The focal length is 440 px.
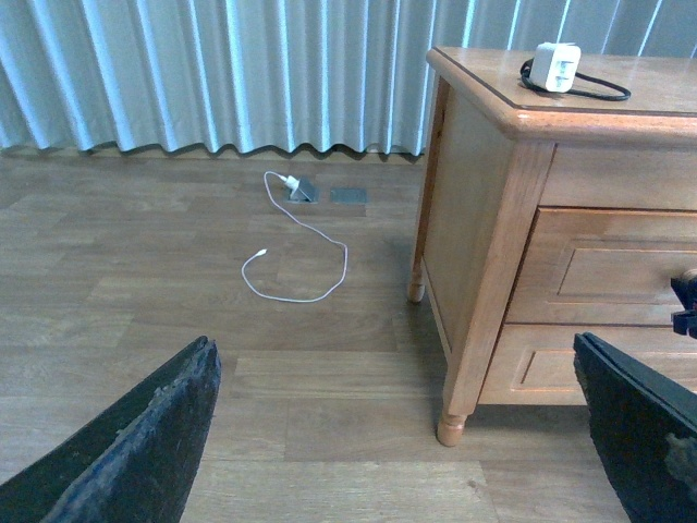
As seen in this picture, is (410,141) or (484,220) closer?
(484,220)

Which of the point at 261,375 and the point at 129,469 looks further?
the point at 261,375

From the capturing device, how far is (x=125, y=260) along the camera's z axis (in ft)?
3.71

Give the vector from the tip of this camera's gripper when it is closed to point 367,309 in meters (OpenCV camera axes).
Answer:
(0.033, 0.076, 0.871)

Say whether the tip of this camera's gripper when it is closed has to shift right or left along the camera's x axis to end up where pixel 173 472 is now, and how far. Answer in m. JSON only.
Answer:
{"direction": "left", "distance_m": 0.042}

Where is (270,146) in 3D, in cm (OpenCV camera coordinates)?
(-33.0, -51.4, 184.4)

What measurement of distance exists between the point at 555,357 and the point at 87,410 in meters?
0.74

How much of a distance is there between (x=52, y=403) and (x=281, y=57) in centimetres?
135.2

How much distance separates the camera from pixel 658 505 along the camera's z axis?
0.08 metres

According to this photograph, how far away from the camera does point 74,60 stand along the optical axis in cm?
160.0

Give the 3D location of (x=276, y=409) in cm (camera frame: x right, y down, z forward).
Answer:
(-12.3, 24.1, 73.9)

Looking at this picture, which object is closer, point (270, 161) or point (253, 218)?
point (253, 218)

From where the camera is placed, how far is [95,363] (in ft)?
2.69

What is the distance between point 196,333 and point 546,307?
67.7 cm

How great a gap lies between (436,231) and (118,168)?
145.2cm

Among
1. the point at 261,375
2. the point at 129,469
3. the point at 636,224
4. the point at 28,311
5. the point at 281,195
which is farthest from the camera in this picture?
the point at 281,195

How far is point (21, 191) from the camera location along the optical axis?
4.928 ft

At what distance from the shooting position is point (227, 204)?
56.68 inches

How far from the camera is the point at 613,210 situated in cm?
43.5

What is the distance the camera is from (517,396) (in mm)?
594

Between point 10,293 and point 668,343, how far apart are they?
4.181ft

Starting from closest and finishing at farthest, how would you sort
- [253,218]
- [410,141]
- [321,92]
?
1. [253,218]
2. [321,92]
3. [410,141]

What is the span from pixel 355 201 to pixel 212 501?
1059mm

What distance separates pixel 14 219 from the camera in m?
1.32

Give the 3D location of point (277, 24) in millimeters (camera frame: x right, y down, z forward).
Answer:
(-254, -870, 1545)

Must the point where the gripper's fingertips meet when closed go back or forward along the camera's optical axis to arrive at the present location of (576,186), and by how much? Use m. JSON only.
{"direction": "forward", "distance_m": 0.315}

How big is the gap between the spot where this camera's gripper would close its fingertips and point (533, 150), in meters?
0.35
